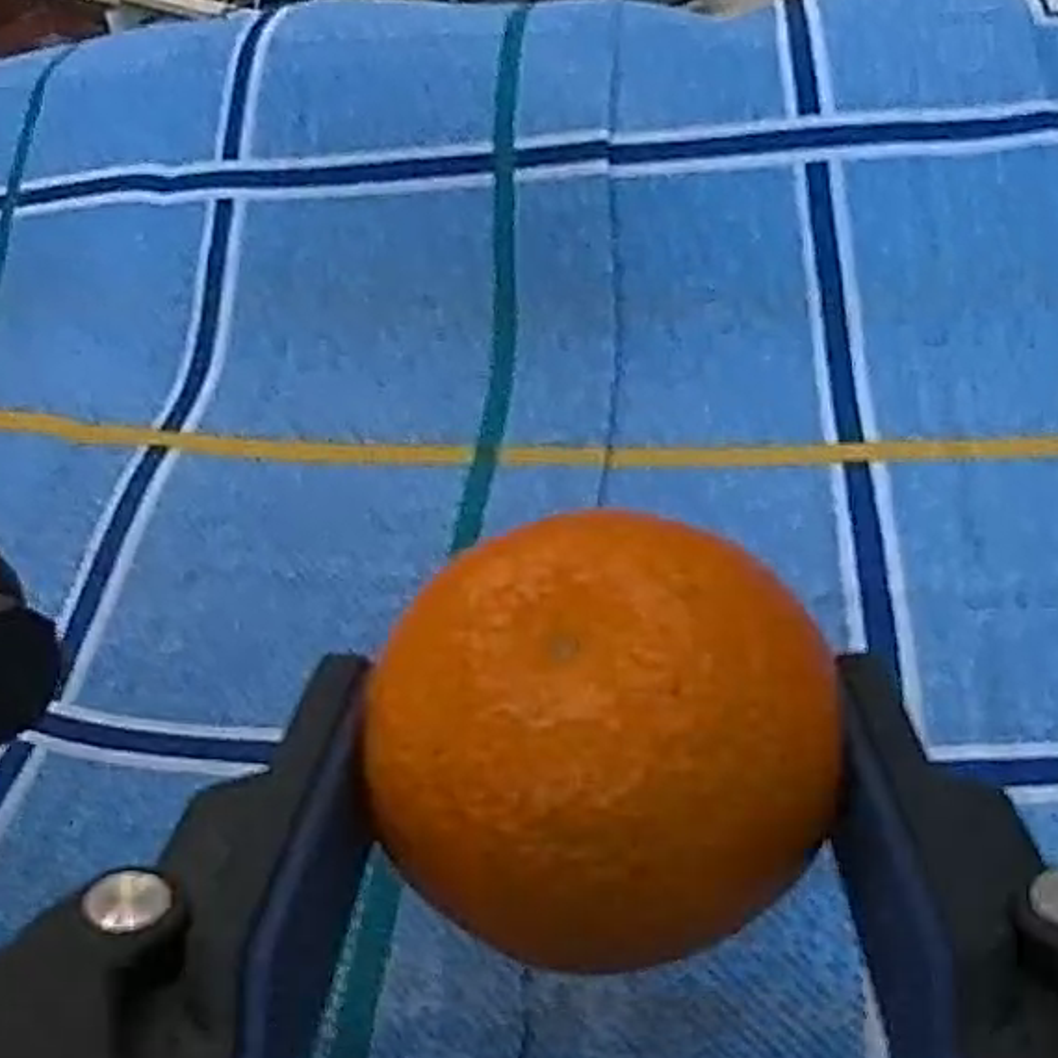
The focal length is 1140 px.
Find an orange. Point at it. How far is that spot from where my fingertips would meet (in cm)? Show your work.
Where the fingertips would meet: pixel (601, 710), depth ≈ 12.9 cm
Orange: pixel (600, 713), depth ≈ 9.3 cm
Forward = object depth - fingertip depth = 9.3 - 12.9 = -3.6 cm
Right of the fingertips ≈ 0.0 cm
Down from the fingertips ≈ -1.0 cm
Distance = √(forward² + right² + down²) = √((-3.6)² + 0.0² + (-1.0)²) = 3.7 cm
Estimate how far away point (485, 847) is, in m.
0.091
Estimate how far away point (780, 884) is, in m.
0.096
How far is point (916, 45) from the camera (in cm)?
25.5
